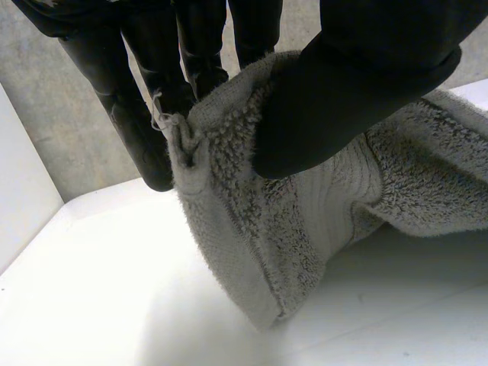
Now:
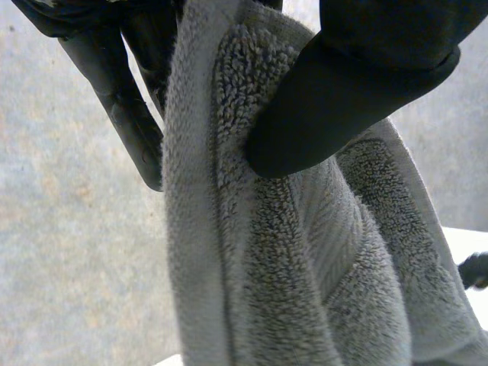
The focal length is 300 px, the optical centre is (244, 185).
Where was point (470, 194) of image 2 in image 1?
out of view
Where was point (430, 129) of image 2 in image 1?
out of view
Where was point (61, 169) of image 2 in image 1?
out of view
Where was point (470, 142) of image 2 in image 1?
out of view
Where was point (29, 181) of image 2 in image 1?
out of view
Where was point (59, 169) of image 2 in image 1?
out of view
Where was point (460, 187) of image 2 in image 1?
out of view
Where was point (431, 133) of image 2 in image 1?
out of view
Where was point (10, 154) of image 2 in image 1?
out of view
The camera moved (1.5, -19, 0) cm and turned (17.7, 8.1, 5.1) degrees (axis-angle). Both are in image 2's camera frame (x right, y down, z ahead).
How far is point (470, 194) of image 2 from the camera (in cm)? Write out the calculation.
Same point in image 1: out of view, so can't triangulate
Depth by eye ≈ 100.7 cm
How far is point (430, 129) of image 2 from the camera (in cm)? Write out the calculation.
Same point in image 1: out of view, so can't triangulate
Depth by eye ≈ 92.3 cm
